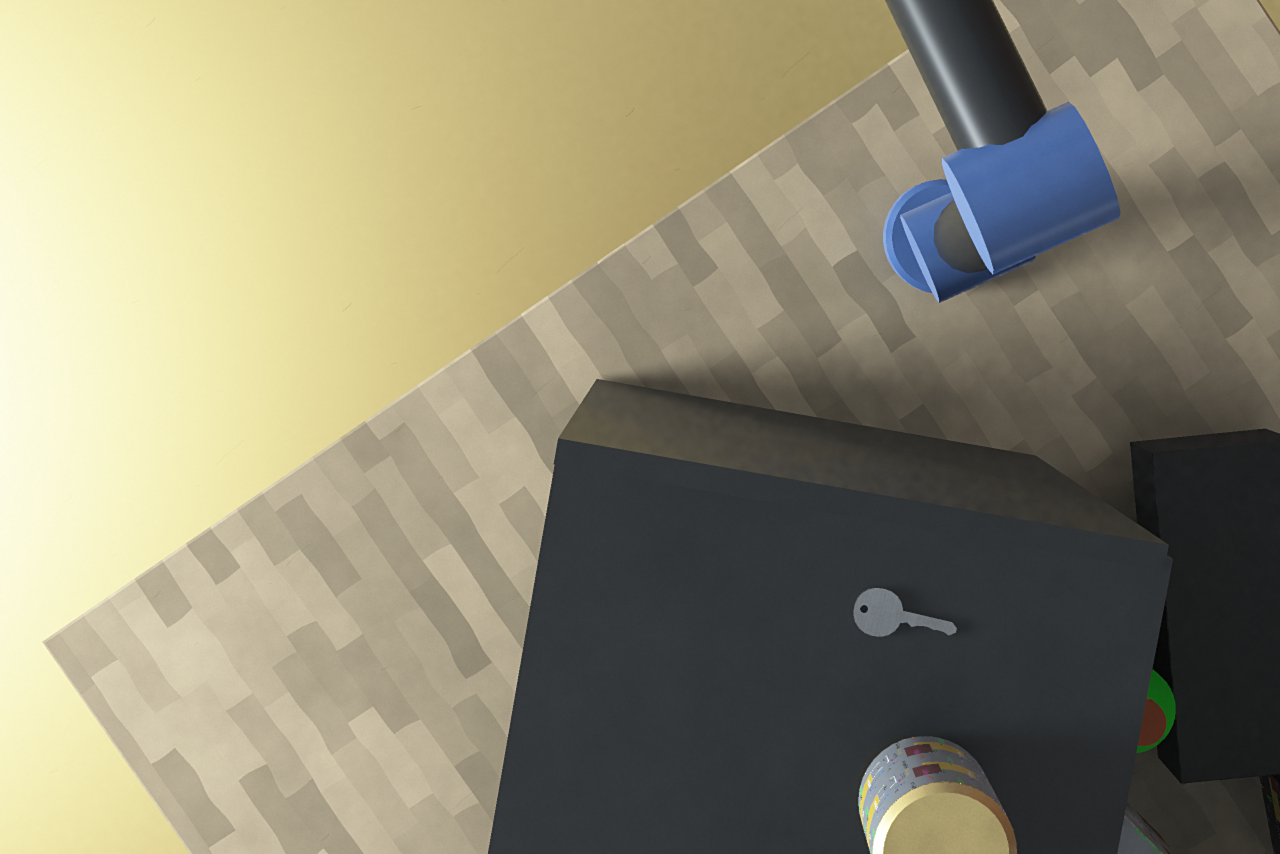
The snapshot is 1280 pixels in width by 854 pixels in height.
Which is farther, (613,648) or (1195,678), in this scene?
(1195,678)

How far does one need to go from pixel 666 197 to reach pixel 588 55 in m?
0.160

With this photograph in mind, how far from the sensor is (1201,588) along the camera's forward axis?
1.811 meters

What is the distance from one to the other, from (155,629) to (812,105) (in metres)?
1.045

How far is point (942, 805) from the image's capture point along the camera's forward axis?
1.254m

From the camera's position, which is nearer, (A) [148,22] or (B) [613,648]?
(B) [613,648]

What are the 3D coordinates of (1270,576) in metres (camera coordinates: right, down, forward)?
(0.416, 0.099, 1.810)

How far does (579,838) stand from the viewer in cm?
138.2

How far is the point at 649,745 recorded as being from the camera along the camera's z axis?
1.378 metres

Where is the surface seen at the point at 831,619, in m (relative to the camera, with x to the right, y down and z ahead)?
(0.096, 0.096, 1.372)

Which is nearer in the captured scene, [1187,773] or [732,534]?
[732,534]

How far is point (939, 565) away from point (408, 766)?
65.9 cm

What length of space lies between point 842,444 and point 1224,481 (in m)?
0.293

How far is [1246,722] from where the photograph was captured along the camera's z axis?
181.7 centimetres

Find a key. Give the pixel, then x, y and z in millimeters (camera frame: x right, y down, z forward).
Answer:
(891, 614), at (125, 94, 1368)

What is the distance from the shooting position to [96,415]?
2746 mm

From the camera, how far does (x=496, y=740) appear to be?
1922 millimetres

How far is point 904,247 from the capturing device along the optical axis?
1.856m
